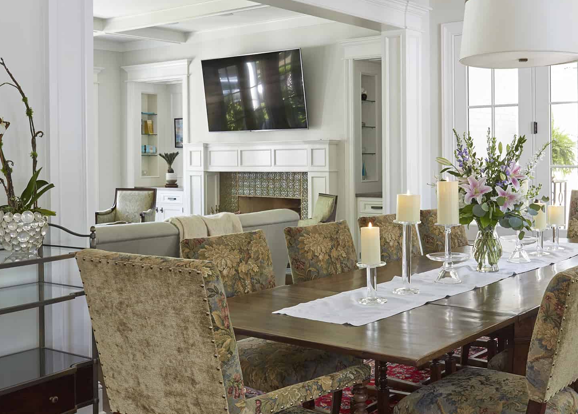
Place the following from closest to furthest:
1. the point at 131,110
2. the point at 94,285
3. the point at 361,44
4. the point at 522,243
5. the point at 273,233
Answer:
the point at 94,285 < the point at 522,243 < the point at 273,233 < the point at 361,44 < the point at 131,110

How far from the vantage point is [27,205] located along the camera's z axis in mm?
2876

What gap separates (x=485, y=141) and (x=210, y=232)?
262 centimetres

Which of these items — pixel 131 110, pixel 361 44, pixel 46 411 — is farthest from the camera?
pixel 131 110

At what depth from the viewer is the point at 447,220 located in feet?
9.10

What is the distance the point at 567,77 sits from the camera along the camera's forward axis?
17.2 ft

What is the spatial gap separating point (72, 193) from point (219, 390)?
1.85 m

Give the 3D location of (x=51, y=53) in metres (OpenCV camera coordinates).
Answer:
(-1.08, -0.70, 3.14)

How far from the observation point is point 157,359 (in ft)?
5.87

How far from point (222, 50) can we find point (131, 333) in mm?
6731

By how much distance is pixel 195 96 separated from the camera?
8.51m

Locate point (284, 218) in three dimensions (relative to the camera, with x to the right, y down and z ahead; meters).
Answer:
(-0.03, 0.08, 5.28)

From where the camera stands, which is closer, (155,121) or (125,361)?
(125,361)

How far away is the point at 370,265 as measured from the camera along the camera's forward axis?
89.3 inches

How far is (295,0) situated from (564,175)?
2.53 meters

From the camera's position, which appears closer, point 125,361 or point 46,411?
point 125,361

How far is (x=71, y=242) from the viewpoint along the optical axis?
325 cm

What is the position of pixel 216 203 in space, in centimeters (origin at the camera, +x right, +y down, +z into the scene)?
(-88, -5, 840)

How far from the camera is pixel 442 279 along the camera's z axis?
2843 mm

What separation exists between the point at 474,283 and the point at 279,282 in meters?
2.99

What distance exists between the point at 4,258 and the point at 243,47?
566 cm

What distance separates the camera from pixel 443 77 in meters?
5.81
